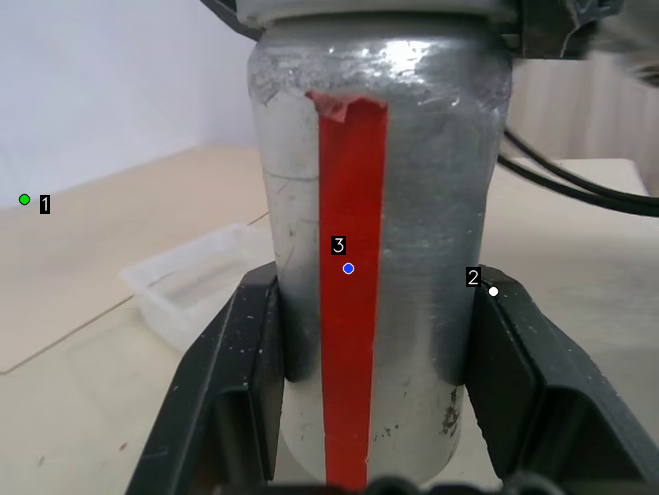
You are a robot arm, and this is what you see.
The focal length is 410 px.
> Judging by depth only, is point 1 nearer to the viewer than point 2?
no
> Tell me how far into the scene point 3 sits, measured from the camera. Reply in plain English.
Point 3 sits 6.6 centimetres from the camera.
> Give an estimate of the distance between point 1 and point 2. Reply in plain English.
The straight-line distance between point 1 and point 2 is 67.3 centimetres.
